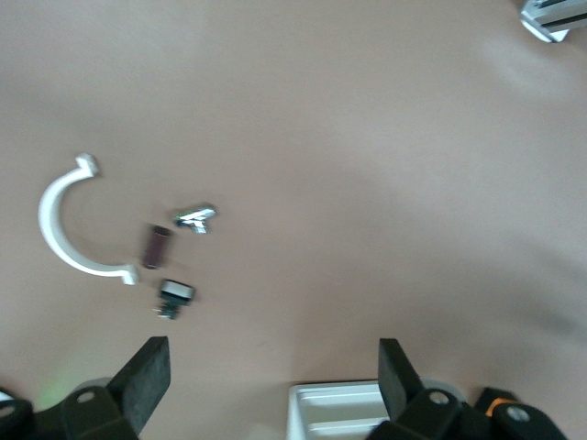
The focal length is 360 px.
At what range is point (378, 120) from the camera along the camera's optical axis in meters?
0.529

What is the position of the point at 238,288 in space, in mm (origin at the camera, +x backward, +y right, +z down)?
(-590, -95, 107)

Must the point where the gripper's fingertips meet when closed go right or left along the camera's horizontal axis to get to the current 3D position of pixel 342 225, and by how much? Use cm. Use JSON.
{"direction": "right", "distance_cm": 8.5}

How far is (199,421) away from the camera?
0.669 metres

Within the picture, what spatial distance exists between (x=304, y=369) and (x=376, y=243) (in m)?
0.277

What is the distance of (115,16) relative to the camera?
444 mm

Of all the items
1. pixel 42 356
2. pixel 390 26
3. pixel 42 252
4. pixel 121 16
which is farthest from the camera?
pixel 42 356

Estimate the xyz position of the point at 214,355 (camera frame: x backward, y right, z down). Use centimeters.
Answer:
(-62.5, -14.5, 23.2)

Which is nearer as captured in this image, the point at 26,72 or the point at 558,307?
the point at 26,72

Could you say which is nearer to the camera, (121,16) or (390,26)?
(121,16)

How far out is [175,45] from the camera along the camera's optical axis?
46.3 cm

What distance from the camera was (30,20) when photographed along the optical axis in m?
0.435

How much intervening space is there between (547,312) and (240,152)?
66.3 centimetres

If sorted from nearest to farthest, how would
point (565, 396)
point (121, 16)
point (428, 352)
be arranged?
point (121, 16), point (428, 352), point (565, 396)

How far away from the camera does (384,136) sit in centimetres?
53.8

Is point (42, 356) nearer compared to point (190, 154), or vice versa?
point (190, 154)

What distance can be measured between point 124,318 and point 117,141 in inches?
11.26

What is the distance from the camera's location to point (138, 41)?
45.6 centimetres

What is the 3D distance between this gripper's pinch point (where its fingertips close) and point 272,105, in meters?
0.411

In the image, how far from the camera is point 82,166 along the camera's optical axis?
483 millimetres

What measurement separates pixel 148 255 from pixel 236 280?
14.2cm

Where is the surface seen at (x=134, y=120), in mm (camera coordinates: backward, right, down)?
(-487, -223, -142)

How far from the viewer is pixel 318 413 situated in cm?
65.1

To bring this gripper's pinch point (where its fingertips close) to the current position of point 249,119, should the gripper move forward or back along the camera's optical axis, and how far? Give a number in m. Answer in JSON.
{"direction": "forward", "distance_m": 0.341}

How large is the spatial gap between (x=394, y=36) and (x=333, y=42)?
0.088 metres

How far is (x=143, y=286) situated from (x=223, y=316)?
13.8 cm

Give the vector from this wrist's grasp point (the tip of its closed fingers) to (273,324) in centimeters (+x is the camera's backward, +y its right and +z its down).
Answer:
(-45.6, -2.9, 11.3)
